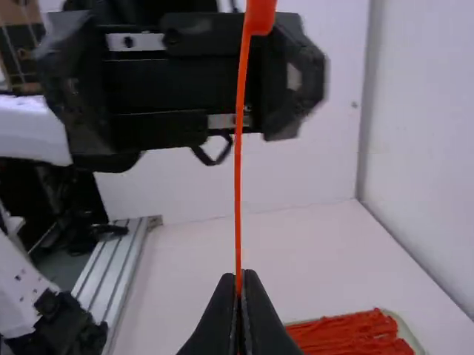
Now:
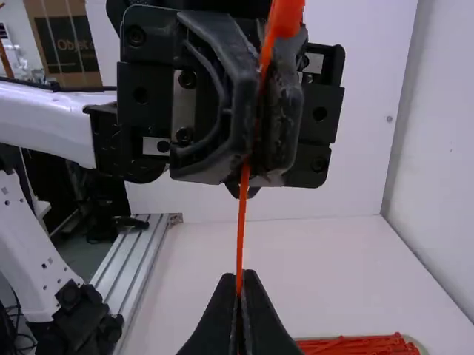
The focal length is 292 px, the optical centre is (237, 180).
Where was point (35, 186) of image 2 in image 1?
[7, 201]
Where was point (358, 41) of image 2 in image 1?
[318, 31]
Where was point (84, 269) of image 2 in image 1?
[66, 282]
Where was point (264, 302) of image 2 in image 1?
on the gripper
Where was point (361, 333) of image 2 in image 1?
[342, 312]
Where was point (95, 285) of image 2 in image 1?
[76, 295]
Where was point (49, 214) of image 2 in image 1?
[24, 230]
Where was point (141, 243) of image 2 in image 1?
[121, 248]
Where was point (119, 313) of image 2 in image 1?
[103, 320]
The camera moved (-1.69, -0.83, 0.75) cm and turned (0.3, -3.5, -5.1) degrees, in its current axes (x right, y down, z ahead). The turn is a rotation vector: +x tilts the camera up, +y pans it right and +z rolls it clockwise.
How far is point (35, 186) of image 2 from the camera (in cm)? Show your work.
In image 1: (7, 201)
Lens distortion: small
Corrected for the turn = (7, 201) rotated by (-0.3, 3.5, 5.1) degrees = (34, 183)
Disparity in y = 183 − 186 = -3 px, too small to triangulate
Depth by eye ≈ 180.2 cm
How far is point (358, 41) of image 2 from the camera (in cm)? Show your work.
In image 1: (318, 31)
Lens distortion: small
Corrected for the turn = (318, 31) rotated by (-0.3, 3.5, 5.1) degrees = (351, 39)
Disparity in x = 351 − 358 = -7 px, too small to triangulate
Depth by eye ≈ 70.3 cm
